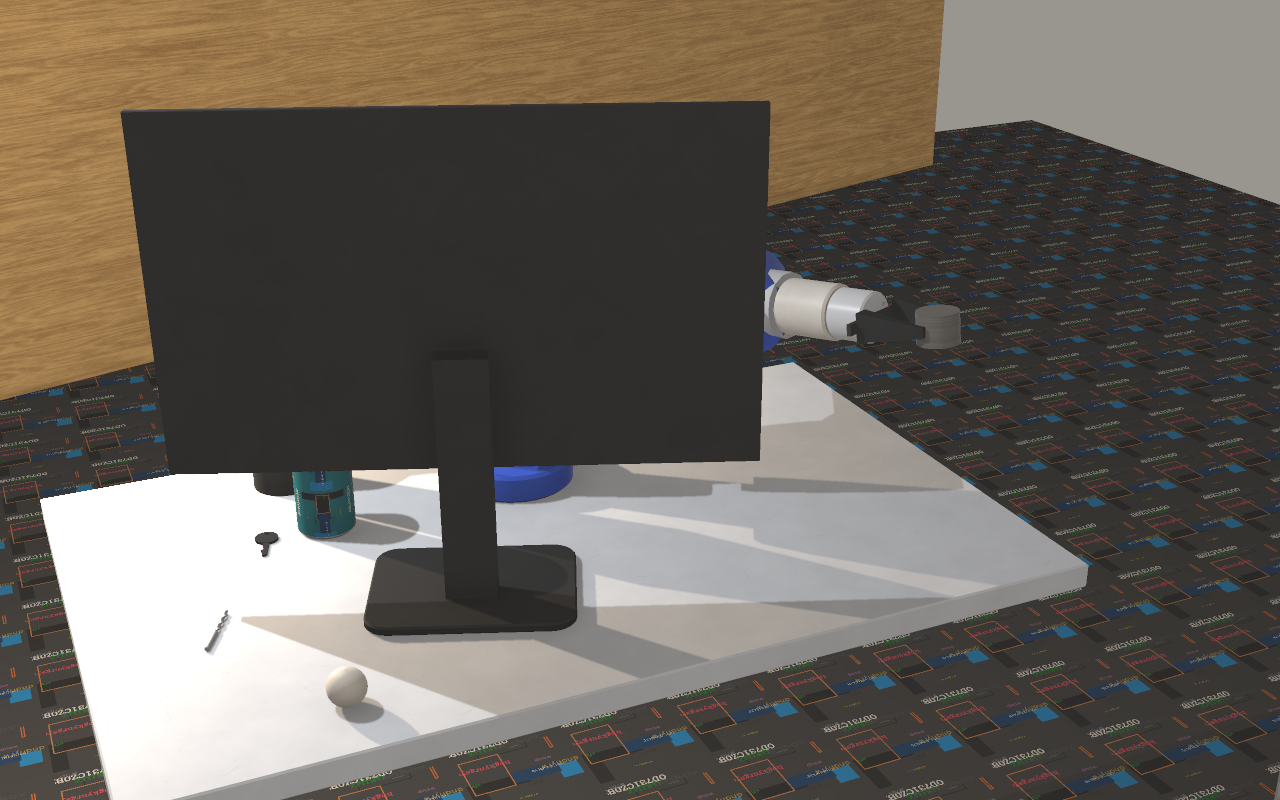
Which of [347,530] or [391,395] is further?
[347,530]

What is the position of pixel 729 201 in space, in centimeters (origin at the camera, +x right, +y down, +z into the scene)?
(8.6, -19.2, 152.2)

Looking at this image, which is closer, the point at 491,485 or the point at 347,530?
the point at 491,485

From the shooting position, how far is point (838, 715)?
3.090m

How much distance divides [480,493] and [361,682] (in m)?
0.234

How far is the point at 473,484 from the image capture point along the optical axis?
1.600 metres

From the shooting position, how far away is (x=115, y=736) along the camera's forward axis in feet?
4.751

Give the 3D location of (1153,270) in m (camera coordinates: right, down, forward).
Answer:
(1.810, -0.457, 5.556)

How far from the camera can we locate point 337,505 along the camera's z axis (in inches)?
70.05

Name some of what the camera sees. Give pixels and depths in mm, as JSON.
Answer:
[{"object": "monitor", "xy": [455, 309], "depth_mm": 1552}, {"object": "cylinder", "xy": [939, 326], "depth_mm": 1797}]

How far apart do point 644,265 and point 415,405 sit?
273 mm

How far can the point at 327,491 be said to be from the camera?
1767mm

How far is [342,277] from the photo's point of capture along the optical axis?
5.032 feet

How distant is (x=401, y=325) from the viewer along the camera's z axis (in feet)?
5.106

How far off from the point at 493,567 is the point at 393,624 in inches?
4.63

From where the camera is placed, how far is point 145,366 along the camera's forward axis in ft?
15.624

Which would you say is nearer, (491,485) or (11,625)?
(491,485)

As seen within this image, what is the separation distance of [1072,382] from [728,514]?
3020 millimetres
